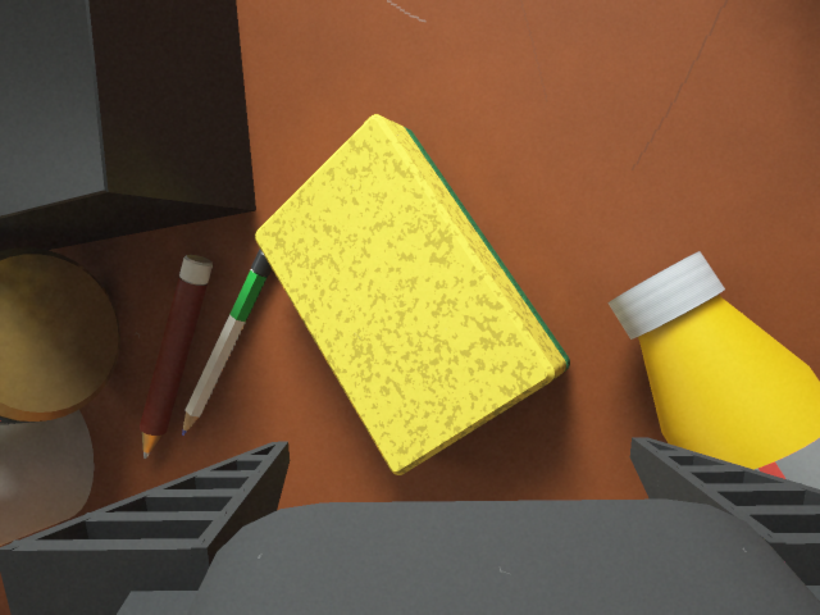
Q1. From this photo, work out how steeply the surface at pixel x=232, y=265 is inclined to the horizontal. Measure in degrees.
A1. 0

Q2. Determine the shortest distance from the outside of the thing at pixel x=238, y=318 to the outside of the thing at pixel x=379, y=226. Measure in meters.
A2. 0.010

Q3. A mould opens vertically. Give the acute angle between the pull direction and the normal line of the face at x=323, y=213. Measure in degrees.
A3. 0

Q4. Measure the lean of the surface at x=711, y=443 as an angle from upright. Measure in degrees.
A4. 66

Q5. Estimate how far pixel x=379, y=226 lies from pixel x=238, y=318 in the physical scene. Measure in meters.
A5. 0.098

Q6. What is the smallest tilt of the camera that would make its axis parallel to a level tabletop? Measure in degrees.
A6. 63

